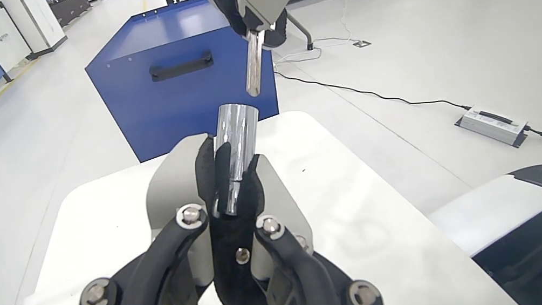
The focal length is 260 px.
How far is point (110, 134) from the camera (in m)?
2.039
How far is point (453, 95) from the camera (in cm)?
152.9
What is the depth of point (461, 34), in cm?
210.7
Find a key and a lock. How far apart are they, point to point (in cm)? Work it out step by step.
Key: pixel (254, 61), depth ~ 13.1 cm
Lock: pixel (238, 142), depth ~ 12.1 cm
Offset in the image plane ~ 4.3 cm
Depth offset = 13.1 - 12.1 = 1.0 cm
Distance = sqrt(offset in the image plane**2 + depth offset**2) = sqrt(4.3**2 + 1.0**2) = 4.4 cm
